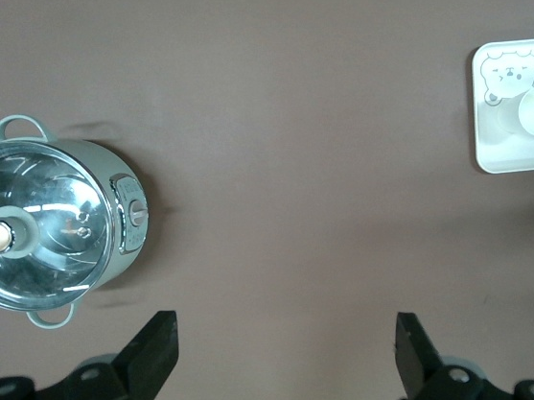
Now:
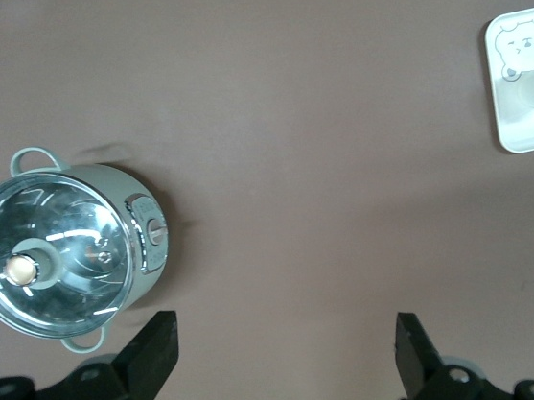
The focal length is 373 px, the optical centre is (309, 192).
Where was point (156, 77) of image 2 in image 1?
[153, 61]
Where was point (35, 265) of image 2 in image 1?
[12, 233]
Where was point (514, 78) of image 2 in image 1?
[495, 103]
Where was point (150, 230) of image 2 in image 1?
[132, 211]
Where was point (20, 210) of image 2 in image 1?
[0, 177]
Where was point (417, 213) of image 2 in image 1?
[393, 221]
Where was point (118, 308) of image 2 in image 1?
[90, 286]
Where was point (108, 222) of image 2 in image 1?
[89, 199]
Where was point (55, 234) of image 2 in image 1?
[31, 206]
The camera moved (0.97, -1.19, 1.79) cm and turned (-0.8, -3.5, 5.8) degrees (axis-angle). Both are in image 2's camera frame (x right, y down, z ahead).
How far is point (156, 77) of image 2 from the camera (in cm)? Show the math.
Same point in image 1: (153, 61)
Lens distortion: small
With the camera's turn undone = (153, 61) rotated by (0.8, 3.5, -5.8) degrees = (166, 73)
Disparity in x = 166 - 156 = 10 px
Pixels from centre = 166 - 309 = -143 px
Depth = (focal length * move right - pixels from centre * move ahead) / disparity = (373 * 0.97 - (-143) * 1.79) / 10 = (361.81 - (-255.97)) / 10 = 617.78 / 10 = 61.8 cm
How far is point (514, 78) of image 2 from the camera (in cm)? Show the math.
Same point in image 1: (495, 103)
Lens distortion: small
With the camera's turn undone = (495, 103) rotated by (0.8, 3.5, -5.8) degrees = (514, 74)
Disparity in y = 74 - 78 = -4 px, too small to triangulate
Depth by eye ~ 60.0 cm
